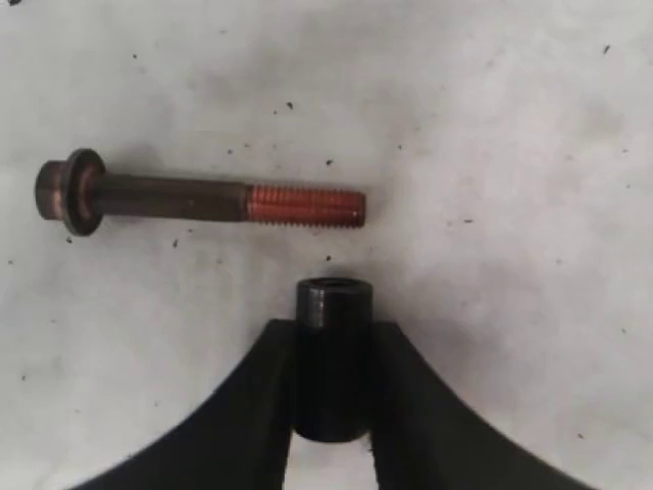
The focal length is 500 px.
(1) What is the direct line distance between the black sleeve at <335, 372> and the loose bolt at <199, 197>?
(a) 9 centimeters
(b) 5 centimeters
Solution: b
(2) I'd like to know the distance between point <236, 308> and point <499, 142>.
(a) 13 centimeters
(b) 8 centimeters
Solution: b
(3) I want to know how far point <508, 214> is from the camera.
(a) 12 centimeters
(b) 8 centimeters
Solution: a
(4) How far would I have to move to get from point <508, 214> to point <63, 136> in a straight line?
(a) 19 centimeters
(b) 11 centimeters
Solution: b
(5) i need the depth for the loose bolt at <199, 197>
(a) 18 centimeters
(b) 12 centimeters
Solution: b
